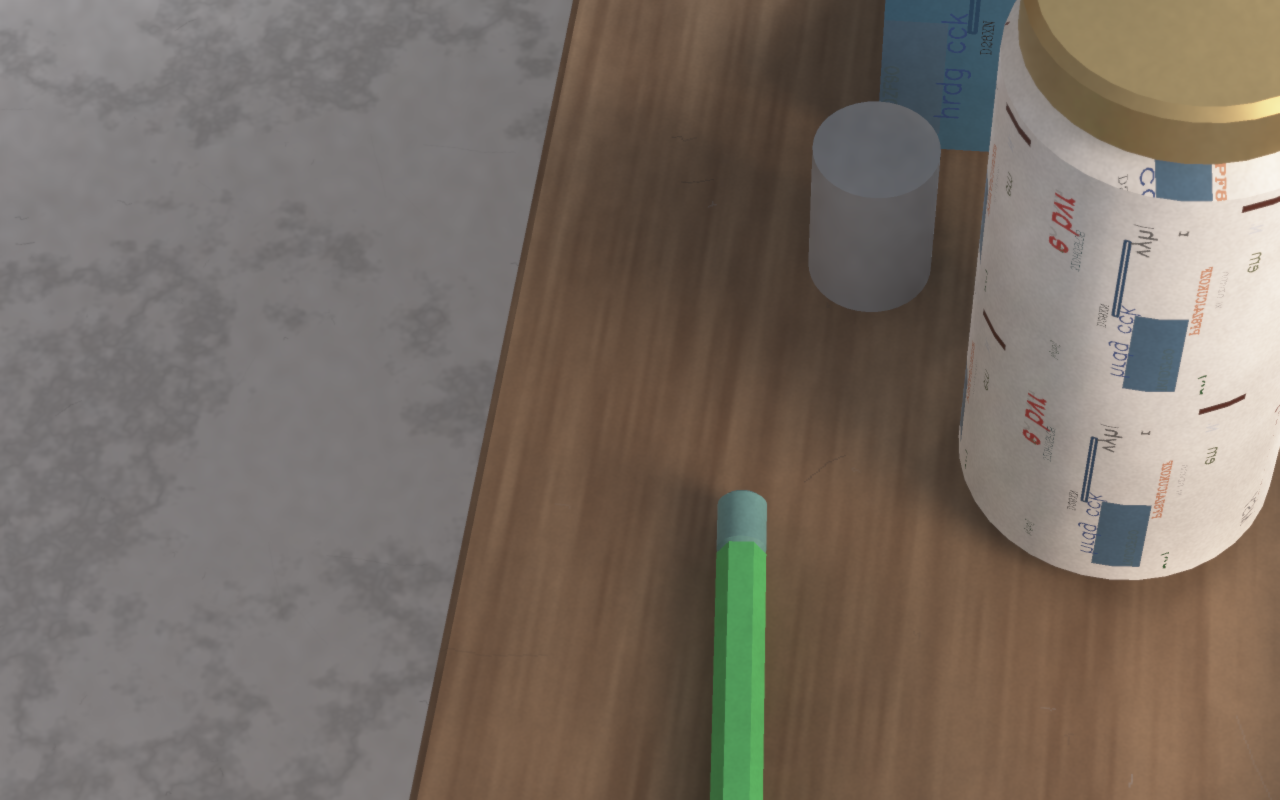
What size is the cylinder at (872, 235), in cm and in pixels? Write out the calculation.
True size ≈ 4.8 cm
Edges: (870, 311), (878, 101)
Size in the image = √((878 − 870)² + (311 − 101)²) = 210 px
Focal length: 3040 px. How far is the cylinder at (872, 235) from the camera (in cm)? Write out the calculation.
Depth = focal length × true size ÷ size in the image = 3040 × 4.8 ÷ 210 = 69.5 cm
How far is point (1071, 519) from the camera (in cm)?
62.7
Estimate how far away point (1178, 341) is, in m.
0.574
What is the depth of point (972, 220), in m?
0.707
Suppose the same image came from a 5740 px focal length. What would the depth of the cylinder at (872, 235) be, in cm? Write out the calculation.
Depth = focal length × true size ÷ size in the image = 5740 × 4.8 ÷ 210 = 131.2 cm
